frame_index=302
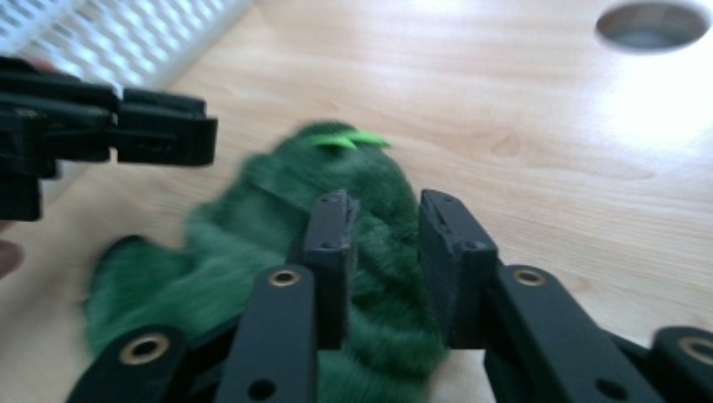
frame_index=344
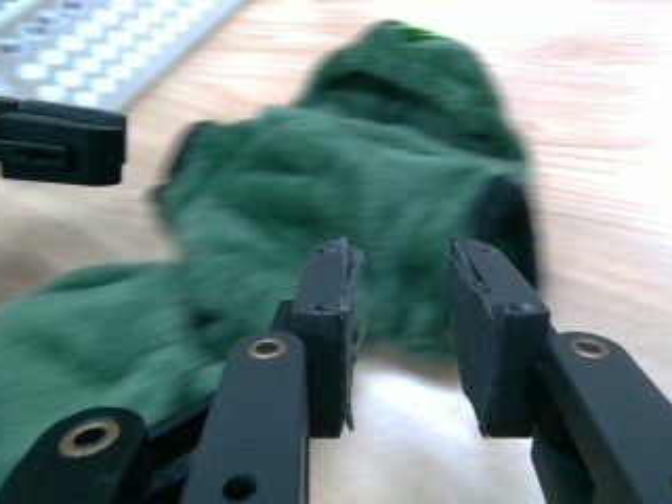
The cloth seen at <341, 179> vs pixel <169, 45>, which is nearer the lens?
The cloth seen at <341, 179>.
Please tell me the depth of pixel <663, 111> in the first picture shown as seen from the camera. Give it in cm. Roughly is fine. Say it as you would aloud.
Seventeen centimetres.
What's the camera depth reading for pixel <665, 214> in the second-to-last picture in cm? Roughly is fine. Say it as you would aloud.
Fourteen centimetres.
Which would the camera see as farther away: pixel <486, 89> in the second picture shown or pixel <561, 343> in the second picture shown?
Pixel <486, 89> in the second picture shown.
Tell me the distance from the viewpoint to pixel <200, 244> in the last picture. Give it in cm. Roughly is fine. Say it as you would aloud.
Eighteen centimetres.
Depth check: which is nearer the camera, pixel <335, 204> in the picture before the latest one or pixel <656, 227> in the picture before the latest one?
Pixel <335, 204> in the picture before the latest one.
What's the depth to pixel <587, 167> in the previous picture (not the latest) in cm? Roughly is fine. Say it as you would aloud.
Sixteen centimetres.
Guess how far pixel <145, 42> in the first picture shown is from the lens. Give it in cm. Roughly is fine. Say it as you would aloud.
Twenty-eight centimetres.
